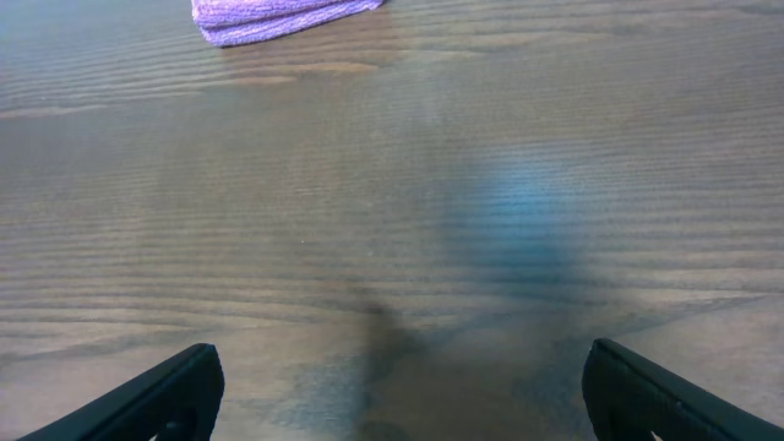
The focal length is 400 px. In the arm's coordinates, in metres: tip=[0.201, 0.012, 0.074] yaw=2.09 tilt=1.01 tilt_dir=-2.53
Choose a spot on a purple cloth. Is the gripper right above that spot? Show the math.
Purple cloth: pixel (238, 22)
Where the gripper would land: (420, 404)
Gap right in the image ≈ -0.132 m
Gap up in the image ≈ 0.265 m
Image right, in the arm's axes = (cos(yaw), sin(yaw)) = (cos(2.09), sin(2.09)) = (-0.496, 0.868)
Image up, in the arm's axes = (-sin(yaw), cos(yaw)) = (-0.868, -0.496)
Move = gap right × image right + gap up × image up = -0.132 × (-0.496, 0.868) + 0.265 × (-0.868, -0.496) = (-0.165, -0.246) m
Goal = tip + move = (0.201, 0.012) + (-0.165, -0.246) = (0.036, -0.234) m
Distance to move = √((-0.165)² + (-0.246)²) = 0.296 m
Lined up (within 0.02 m)? 0.296 ≥ 0.02, so no
